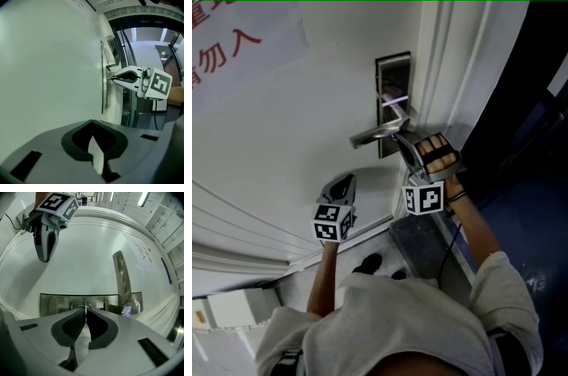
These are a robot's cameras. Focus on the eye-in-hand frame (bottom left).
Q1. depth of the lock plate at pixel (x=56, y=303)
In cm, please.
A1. approximately 11.7 centimeters

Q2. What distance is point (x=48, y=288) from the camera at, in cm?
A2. approximately 12.1 centimeters

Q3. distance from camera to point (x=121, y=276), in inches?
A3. approximately 3.7 inches

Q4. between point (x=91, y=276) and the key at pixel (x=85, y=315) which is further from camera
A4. point (x=91, y=276)

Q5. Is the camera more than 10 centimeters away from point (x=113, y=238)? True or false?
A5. true

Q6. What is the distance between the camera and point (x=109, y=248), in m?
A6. approximately 0.188 meters

